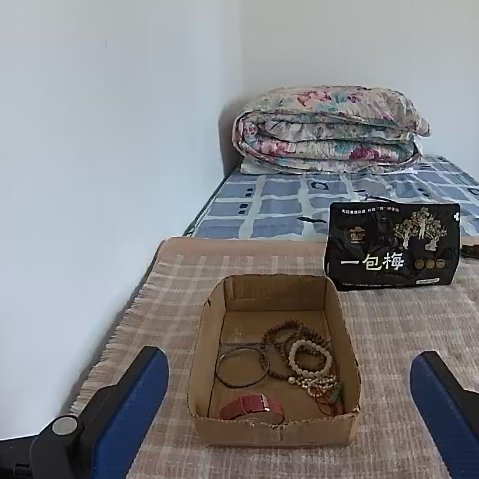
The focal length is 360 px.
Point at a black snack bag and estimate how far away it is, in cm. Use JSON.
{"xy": [392, 254], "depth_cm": 58.7}
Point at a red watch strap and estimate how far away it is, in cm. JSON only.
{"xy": [252, 406], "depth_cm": 32.2}
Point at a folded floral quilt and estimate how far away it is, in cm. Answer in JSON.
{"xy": [331, 132], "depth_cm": 126.6}
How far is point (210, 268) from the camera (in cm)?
67.8
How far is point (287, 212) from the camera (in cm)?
96.8
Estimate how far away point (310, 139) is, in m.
1.275
